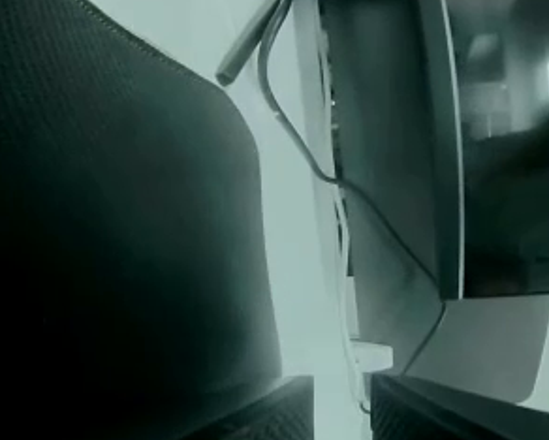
> If you measured straight from the point at column 386, row 104 to the point at column 360, row 341 with a ruler, what would you get?
Just about 279 millimetres.
> Does the point at column 508, row 32 or the point at column 525, row 330 sit farther from the camera?
That's the point at column 525, row 330.
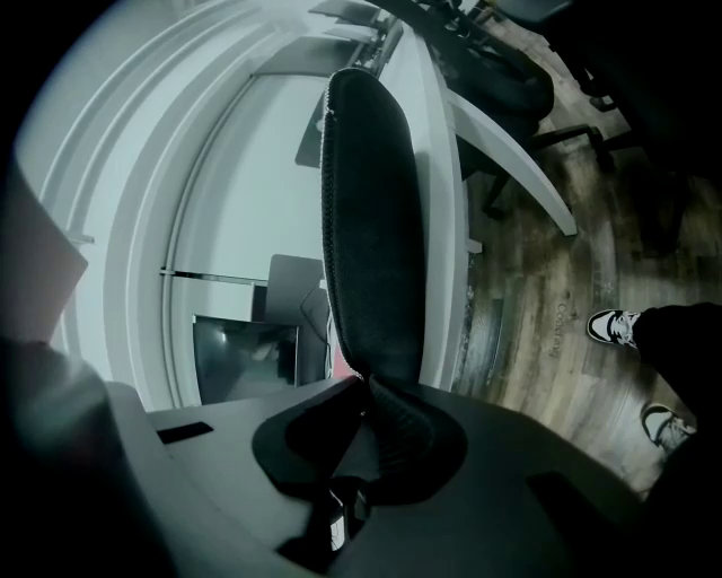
> If you measured straight from the point at column 482, row 213 to the point at column 293, row 297 with a ruler, what would you get?
Just about 1097 millimetres.
> Does the point at column 226, row 346 or the point at column 481, row 330 sit farther from the camera?
That's the point at column 481, row 330.
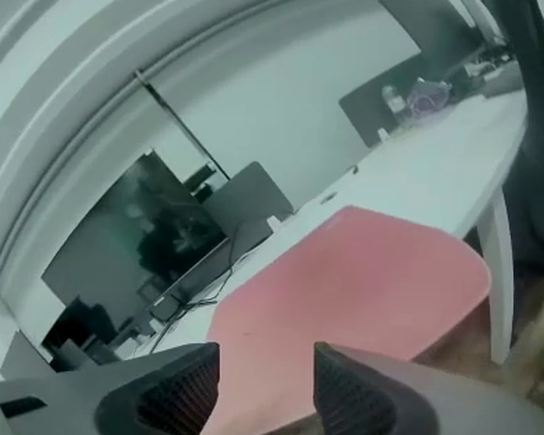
> If you measured straight from the point at column 99, row 200 to the point at column 319, row 277 with a ruler, what would you get?
Just about 658 millimetres.
> Does the point at column 319, row 277 or the point at column 178, row 217 sit farther from the camera?
That's the point at column 178, row 217.
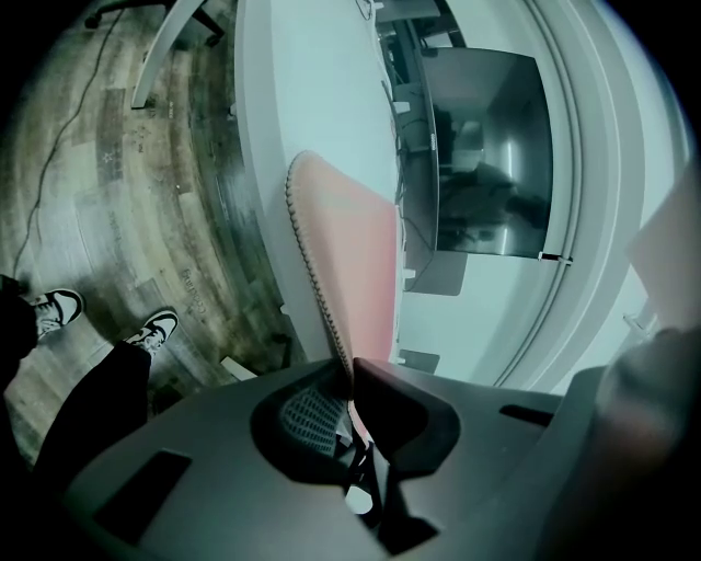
> If you measured straight from the point at column 423, row 146 to the point at column 297, row 355 with a ruler, what would you get?
Just about 1461 millimetres.
> Does the point at column 483, row 181 or the point at column 297, row 355 sit farther from the camera?
That's the point at column 297, row 355.
